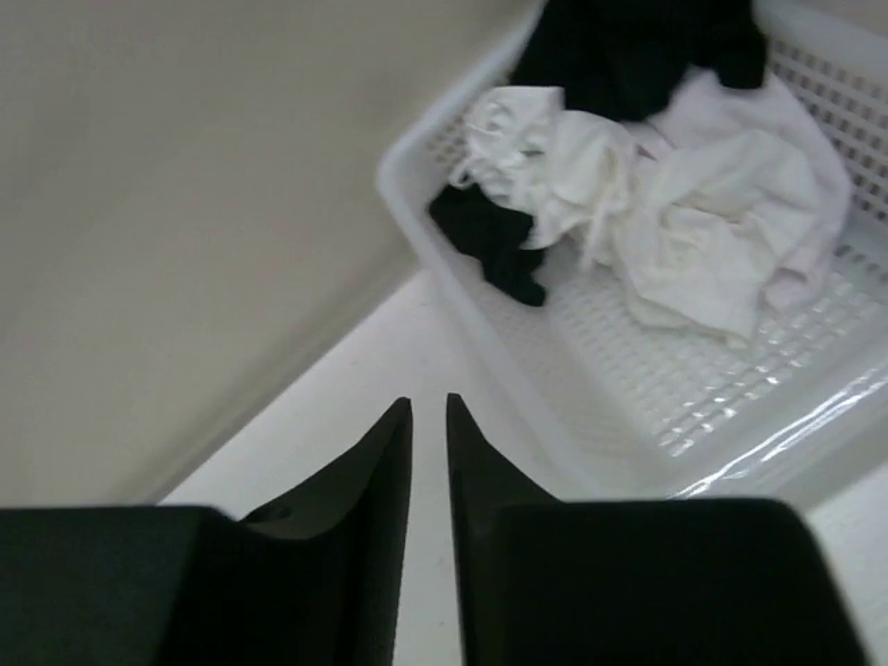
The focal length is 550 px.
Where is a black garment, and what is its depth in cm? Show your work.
Position in the image: (618, 56)
Opposite edges: (519, 60), (765, 60)
Size in the image = 765 - 519 = 246 px
Actual size: about 16.0 cm
Distance = focal length * actual size / size in the image = 550 * 16.0 / 246 = 35.8 cm
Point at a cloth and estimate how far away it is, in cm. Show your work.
Position in the image: (726, 207)
Opposite edges: (672, 326), (753, 131)
Size in the image = sqrt((753 - 672)^2 + (326 - 131)^2) = 211 px
Actual size: about 13.1 cm
Distance = focal length * actual size / size in the image = 550 * 13.1 / 211 = 34.1 cm
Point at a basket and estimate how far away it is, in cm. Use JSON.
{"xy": [643, 412], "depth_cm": 36.4}
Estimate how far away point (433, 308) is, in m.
0.494
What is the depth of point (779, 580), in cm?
3.1
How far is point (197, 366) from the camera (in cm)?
51.9
